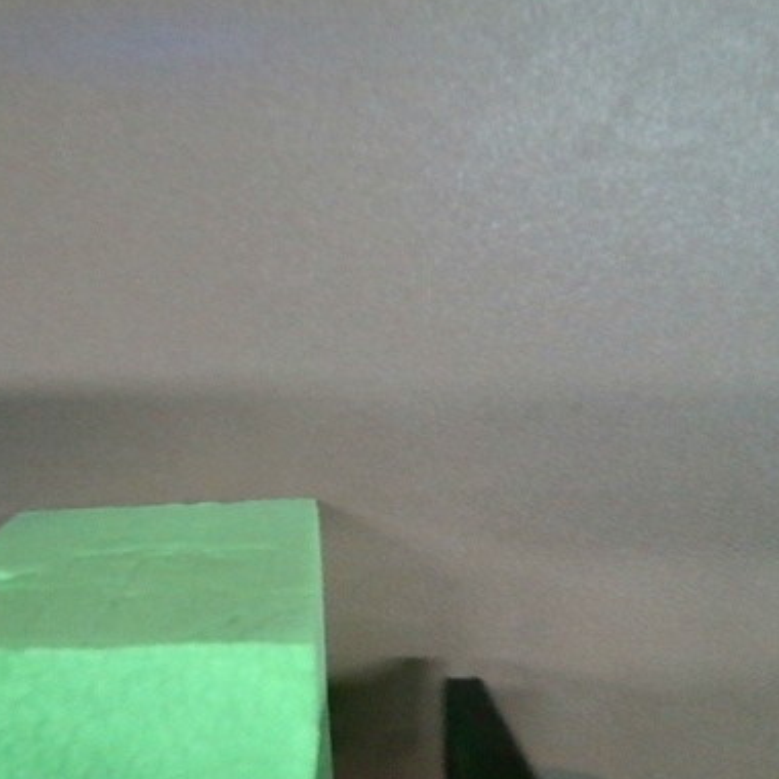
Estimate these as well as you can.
[INFO] the green block at <95, 710> lateral position vs fingertips (cm; positive means right): -1.3
[INFO] the green block at <95, 710> camera range (cm): 10.3
